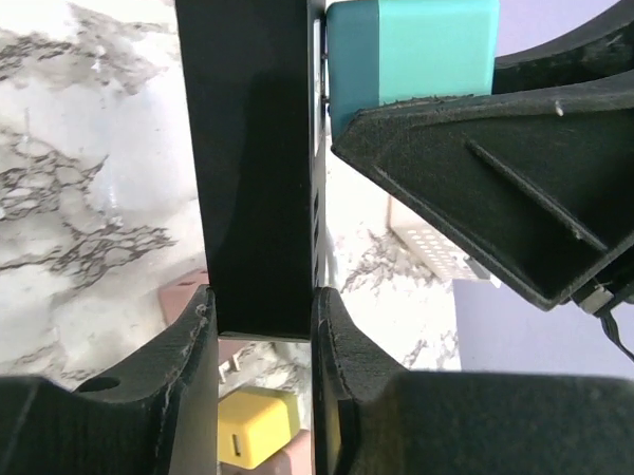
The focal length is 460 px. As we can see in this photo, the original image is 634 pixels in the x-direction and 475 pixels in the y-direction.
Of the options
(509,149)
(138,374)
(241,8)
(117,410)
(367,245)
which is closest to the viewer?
(117,410)

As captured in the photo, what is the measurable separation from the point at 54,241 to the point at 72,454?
17.7cm

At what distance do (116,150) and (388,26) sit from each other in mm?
157

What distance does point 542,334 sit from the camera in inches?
28.30

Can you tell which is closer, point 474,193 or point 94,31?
point 474,193

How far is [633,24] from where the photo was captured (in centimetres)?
14.4

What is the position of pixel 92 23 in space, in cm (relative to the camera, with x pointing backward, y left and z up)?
(-21.5, 10.9, 10.4)

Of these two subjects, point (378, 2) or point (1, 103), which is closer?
point (378, 2)

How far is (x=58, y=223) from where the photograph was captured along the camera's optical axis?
0.637 ft

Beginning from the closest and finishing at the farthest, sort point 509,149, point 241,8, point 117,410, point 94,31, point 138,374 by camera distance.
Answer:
point 117,410
point 138,374
point 241,8
point 509,149
point 94,31

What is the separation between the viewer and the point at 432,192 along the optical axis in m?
0.135

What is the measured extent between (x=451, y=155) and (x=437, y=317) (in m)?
0.557

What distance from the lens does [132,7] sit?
23.6 centimetres

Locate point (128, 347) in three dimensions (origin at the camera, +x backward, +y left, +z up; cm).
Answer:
(-22.0, 9.3, -5.4)

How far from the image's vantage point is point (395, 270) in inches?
20.83

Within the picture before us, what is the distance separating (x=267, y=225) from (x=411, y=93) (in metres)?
0.053

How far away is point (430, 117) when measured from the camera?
123mm

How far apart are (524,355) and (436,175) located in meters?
0.701

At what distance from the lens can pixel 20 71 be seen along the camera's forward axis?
7.24 inches

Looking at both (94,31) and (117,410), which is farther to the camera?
(94,31)

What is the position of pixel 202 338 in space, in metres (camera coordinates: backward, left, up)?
(-0.098, 0.025, -0.022)

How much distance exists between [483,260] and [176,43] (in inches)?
8.45

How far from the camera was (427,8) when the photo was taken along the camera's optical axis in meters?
0.119
